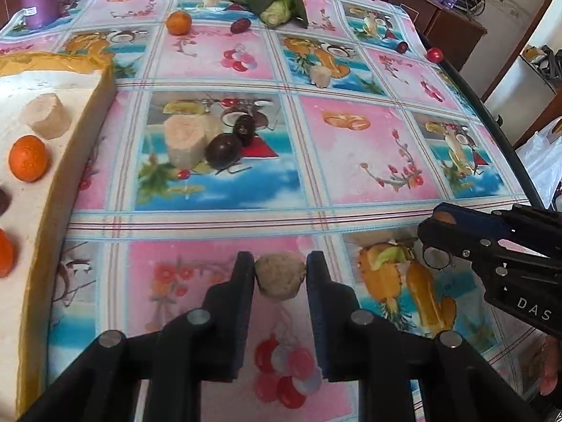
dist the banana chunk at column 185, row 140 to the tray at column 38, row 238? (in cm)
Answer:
Straight line: 11.3 centimetres.
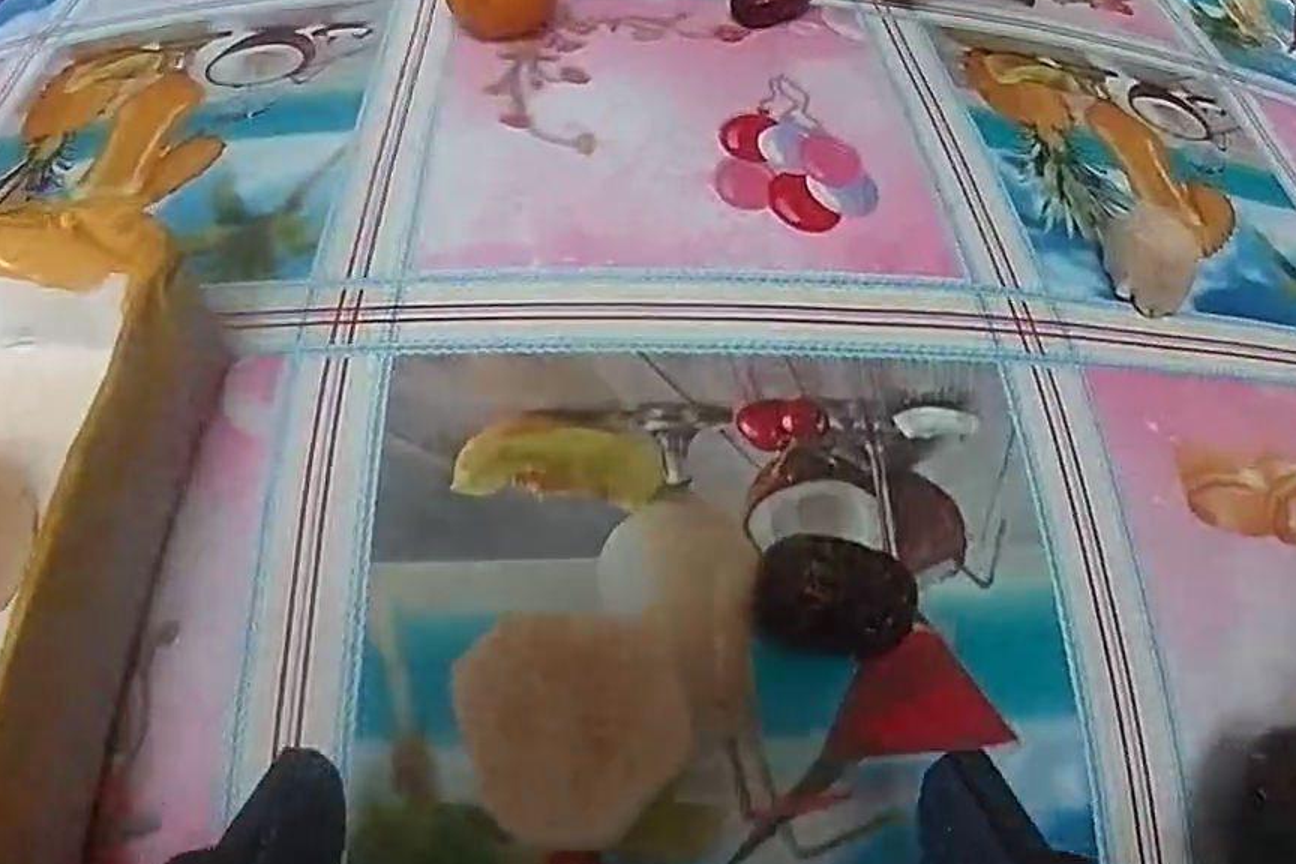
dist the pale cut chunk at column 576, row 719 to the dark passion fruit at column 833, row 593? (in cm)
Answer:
Straight line: 4.9 centimetres.
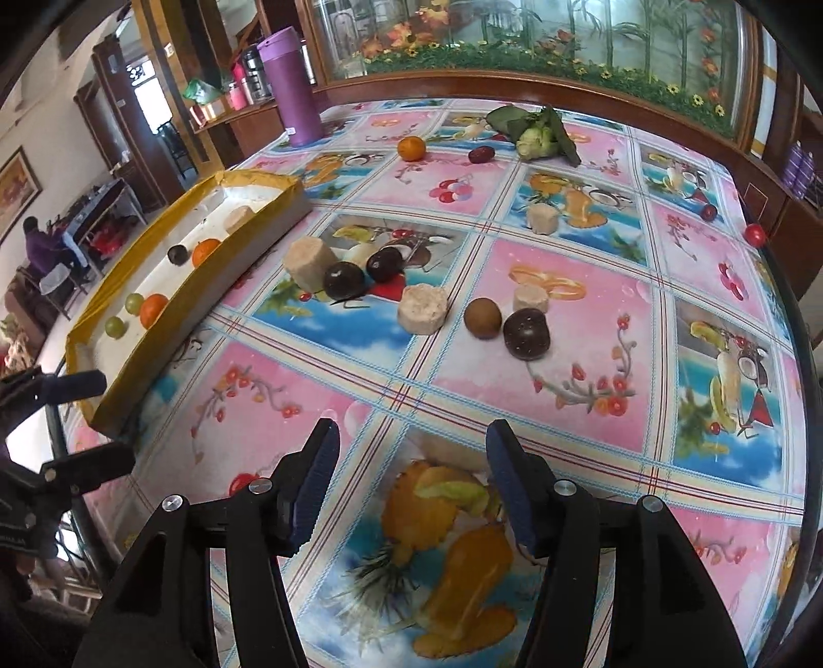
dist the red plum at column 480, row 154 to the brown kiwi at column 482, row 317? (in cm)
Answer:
Straight line: 22.8 centimetres.
